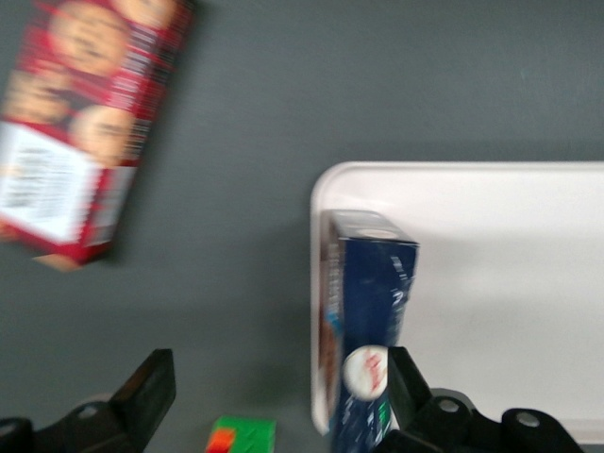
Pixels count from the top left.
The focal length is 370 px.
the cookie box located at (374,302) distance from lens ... 17.2 centimetres
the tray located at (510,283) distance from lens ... 30.2 centimetres
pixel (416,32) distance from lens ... 26.7 centimetres
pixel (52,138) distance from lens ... 23.5 centimetres
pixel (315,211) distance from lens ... 28.9 centimetres
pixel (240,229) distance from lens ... 29.7 centimetres
